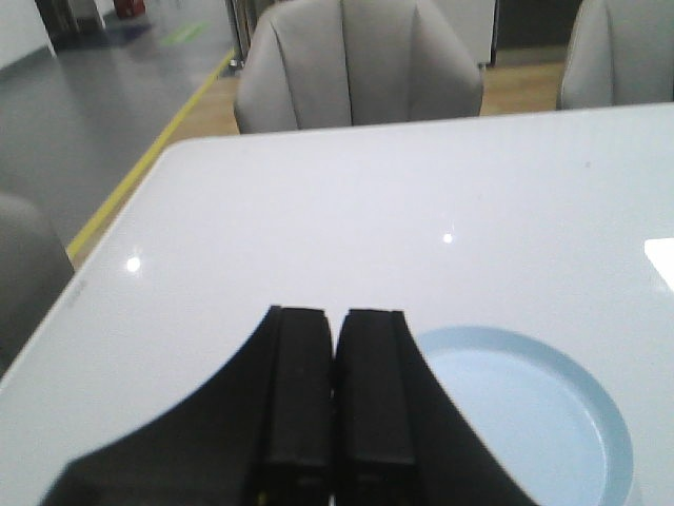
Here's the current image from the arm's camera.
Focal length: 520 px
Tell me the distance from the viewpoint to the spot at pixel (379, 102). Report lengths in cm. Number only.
110.1
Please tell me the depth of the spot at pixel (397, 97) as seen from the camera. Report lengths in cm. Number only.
108.5
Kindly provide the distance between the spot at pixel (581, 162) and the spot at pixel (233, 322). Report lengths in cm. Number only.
49.6
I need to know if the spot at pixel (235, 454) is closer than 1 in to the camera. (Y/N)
N.
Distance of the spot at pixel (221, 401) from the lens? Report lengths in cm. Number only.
7.9
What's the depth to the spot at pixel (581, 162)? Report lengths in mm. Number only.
688
